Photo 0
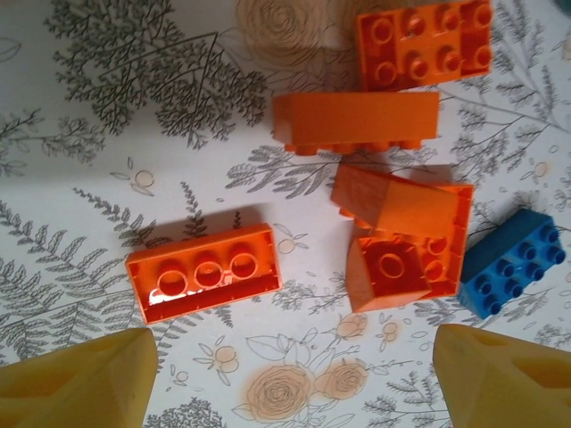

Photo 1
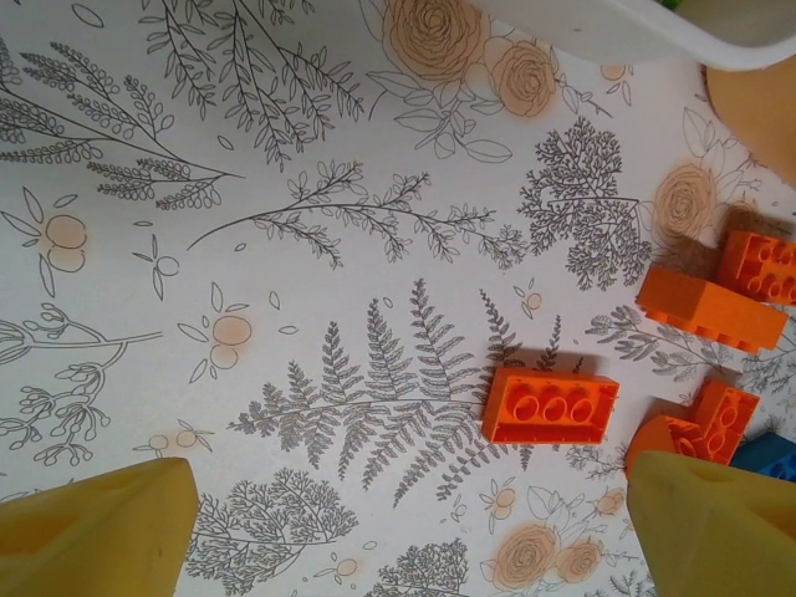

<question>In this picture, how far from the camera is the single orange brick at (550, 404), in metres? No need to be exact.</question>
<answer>0.22 m</answer>
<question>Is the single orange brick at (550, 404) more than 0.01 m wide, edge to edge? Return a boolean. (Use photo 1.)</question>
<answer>true</answer>
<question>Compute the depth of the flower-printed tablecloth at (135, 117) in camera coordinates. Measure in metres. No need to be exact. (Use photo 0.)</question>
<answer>0.14 m</answer>
